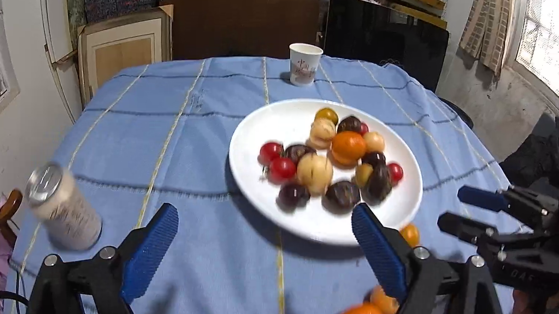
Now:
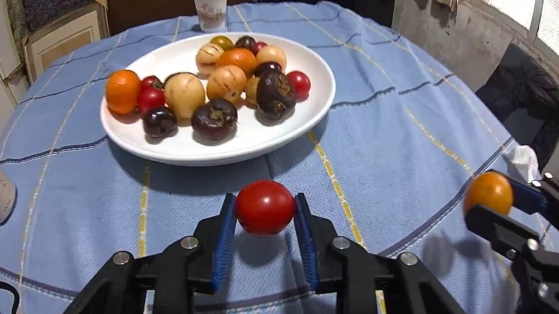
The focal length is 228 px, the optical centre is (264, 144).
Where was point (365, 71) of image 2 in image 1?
[433, 158]
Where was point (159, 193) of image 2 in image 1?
[294, 256]
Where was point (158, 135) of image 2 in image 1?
[294, 207]
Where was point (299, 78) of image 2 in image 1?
[396, 170]
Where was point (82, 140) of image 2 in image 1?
[190, 186]
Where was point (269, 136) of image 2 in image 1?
hidden
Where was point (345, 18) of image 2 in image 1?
[414, 91]
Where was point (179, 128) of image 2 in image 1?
[310, 202]
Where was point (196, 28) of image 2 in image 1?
[284, 78]
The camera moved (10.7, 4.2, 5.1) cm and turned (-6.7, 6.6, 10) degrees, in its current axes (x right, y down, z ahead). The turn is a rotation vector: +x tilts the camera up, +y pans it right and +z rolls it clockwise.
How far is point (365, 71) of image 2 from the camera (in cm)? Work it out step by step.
In image 1: (433, 158)
Lens distortion: too large to triangulate
Estimated depth ≈ 29.4 cm
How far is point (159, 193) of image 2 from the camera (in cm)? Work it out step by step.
In image 1: (294, 256)
Lens distortion: too large to triangulate
Estimated depth ≈ 16.8 cm
